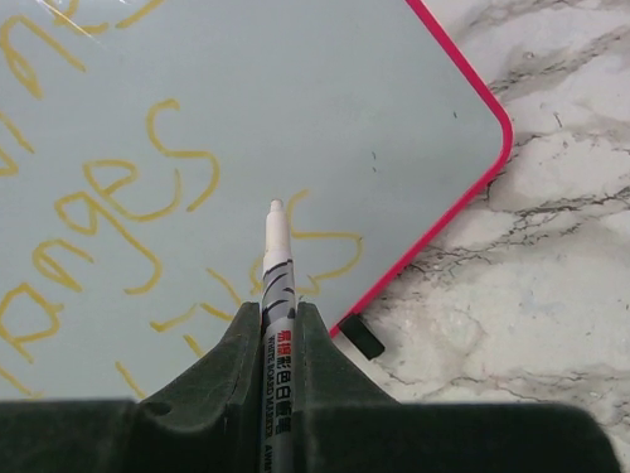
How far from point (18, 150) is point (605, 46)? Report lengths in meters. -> 0.343 m.
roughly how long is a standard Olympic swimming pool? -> An Olympic swimming pool is 50 metres long.
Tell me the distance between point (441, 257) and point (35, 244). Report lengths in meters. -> 0.234 m.
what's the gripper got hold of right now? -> A white pen or marker
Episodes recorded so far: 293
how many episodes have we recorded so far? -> 293 episodes
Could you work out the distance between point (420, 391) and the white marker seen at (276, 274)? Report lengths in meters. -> 0.185 m.
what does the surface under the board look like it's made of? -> It looks like white marble with grey veins.
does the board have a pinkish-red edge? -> Yes, a pinkish-red trim runs along its edge.
